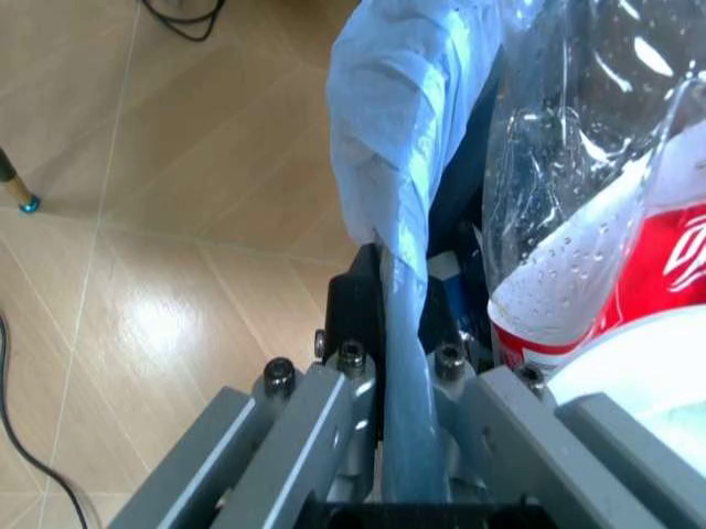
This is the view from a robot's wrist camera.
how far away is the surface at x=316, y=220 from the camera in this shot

Looks like 35.5 in.

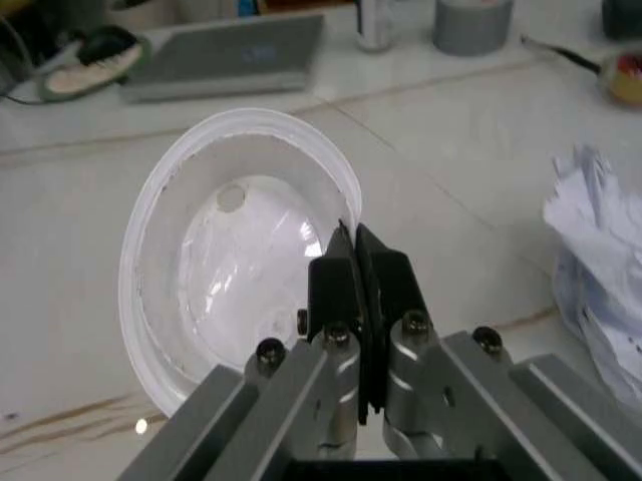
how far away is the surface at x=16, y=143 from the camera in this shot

Looks like 18.5 in.

